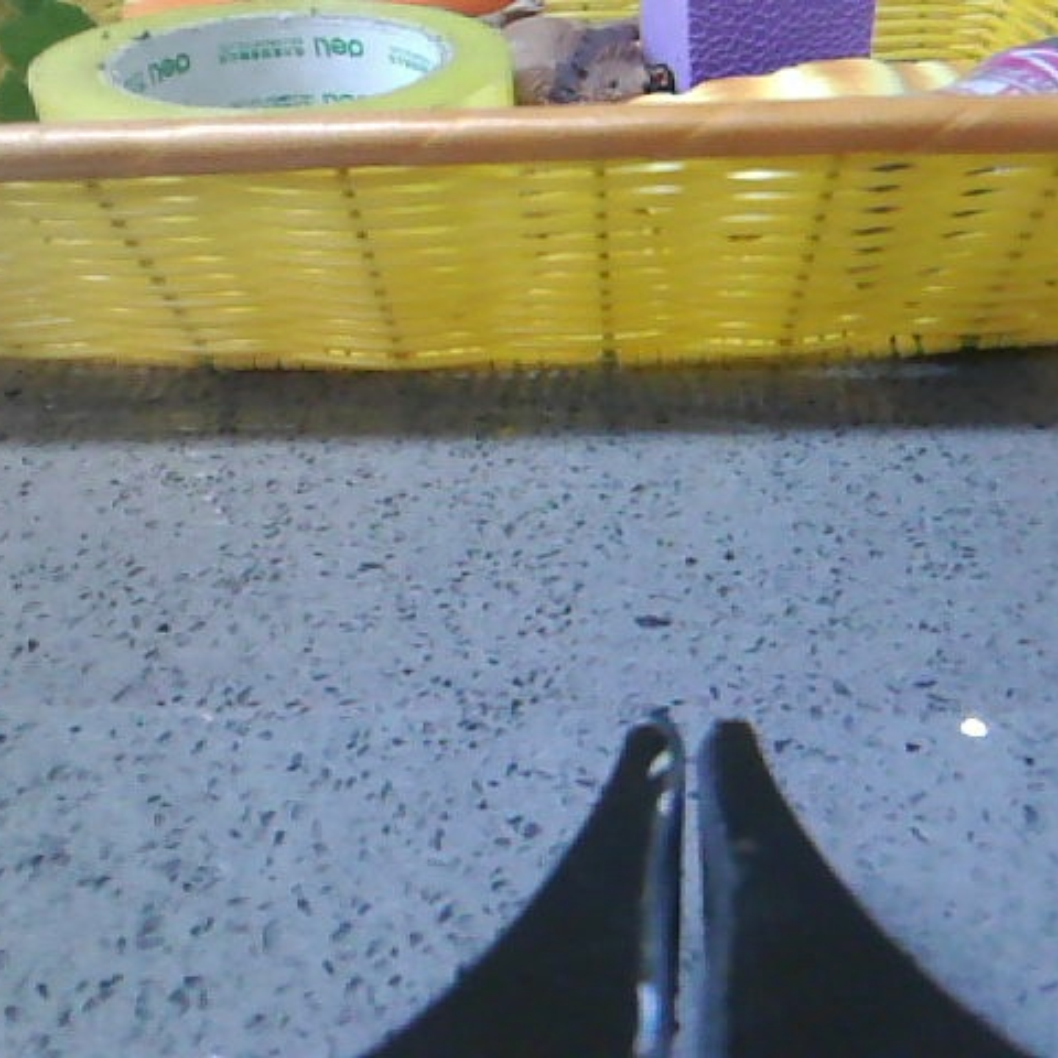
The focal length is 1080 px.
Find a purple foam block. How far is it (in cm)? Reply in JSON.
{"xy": [702, 38], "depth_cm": 31.4}
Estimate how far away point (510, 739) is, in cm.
16.9
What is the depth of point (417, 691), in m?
0.176
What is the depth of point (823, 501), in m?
0.216
